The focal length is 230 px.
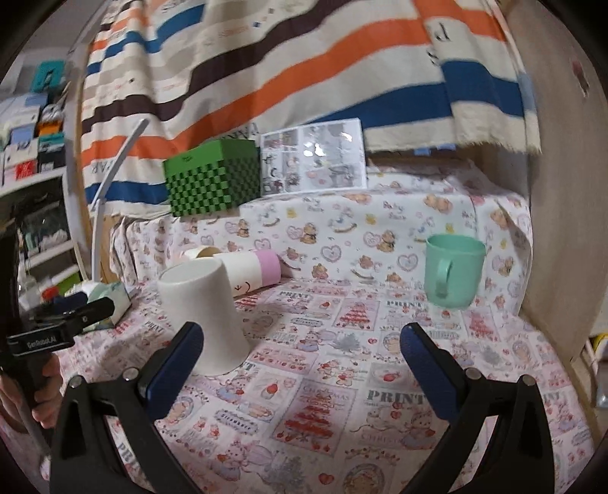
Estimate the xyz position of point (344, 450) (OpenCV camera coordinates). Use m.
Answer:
(0.031, 0.145, 0.127)

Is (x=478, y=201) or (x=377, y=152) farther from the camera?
(x=377, y=152)

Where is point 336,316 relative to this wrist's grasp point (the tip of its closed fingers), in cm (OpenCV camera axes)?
(4.5, 4.6, 17.7)

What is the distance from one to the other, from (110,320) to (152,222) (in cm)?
31.9

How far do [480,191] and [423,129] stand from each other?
14.7cm

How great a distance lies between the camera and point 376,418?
151 mm

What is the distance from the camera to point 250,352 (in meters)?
0.25

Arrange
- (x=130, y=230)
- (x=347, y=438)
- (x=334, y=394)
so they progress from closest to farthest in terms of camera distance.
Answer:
(x=347, y=438) → (x=334, y=394) → (x=130, y=230)

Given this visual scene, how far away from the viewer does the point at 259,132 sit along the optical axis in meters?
0.49

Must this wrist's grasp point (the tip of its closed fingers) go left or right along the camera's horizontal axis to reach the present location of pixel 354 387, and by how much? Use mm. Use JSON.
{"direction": "right", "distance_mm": 47}

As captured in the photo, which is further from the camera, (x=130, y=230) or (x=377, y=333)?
(x=130, y=230)

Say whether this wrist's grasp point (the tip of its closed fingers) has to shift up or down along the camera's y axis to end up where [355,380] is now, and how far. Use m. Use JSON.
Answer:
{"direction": "down", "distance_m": 0.083}

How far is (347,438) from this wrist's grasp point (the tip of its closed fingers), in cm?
11.0

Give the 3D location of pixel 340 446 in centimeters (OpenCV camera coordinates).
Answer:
(2.8, 14.4, 13.1)

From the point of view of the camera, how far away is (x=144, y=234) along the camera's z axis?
55.5 cm

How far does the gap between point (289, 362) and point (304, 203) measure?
25.1 cm

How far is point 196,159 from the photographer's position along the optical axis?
0.38 m

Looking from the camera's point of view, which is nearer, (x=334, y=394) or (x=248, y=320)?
(x=334, y=394)

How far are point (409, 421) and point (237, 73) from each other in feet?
2.14

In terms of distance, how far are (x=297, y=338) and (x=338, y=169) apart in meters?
0.33

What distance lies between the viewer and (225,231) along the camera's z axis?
1.475 feet

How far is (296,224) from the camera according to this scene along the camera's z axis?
398 millimetres

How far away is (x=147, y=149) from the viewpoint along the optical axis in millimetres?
457

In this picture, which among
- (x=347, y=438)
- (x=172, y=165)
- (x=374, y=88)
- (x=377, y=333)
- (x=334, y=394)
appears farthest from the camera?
(x=172, y=165)

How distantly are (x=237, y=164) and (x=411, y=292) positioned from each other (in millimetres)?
384

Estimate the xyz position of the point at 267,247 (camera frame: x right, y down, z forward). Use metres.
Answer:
(-0.066, -0.015, 0.438)

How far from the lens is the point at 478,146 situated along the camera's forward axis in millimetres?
335
